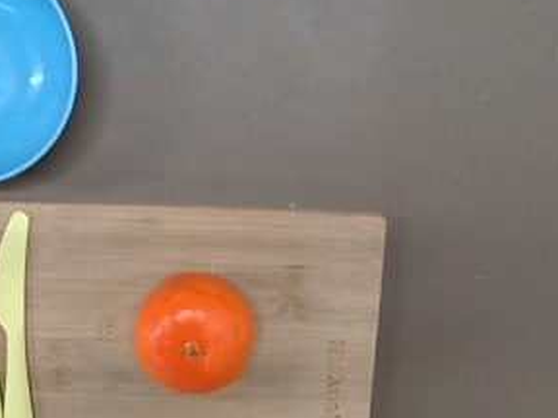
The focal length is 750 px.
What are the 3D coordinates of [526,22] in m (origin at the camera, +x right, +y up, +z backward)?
(0.153, 0.116, -0.502)

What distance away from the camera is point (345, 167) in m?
0.502

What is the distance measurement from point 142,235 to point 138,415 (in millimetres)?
125

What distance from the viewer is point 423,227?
1.678 feet

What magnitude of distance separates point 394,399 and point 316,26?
256 millimetres

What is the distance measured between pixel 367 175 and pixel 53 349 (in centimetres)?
23.8

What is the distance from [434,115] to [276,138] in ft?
0.338

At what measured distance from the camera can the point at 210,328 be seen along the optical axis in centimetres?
43.7

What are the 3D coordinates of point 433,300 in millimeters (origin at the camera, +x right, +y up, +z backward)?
(103, -63, -518)

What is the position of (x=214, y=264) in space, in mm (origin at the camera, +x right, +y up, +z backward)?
(-43, -36, -489)

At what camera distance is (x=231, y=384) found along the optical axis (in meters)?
0.501

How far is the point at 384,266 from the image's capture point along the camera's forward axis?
1.680ft

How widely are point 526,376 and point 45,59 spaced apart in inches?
15.09

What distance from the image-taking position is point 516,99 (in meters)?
0.507

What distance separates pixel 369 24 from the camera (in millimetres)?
493

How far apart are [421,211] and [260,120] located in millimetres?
122

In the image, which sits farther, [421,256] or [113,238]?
[421,256]

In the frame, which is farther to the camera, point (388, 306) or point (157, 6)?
point (388, 306)

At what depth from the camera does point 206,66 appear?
0.487 meters

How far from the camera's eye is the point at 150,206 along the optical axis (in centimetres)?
48.2
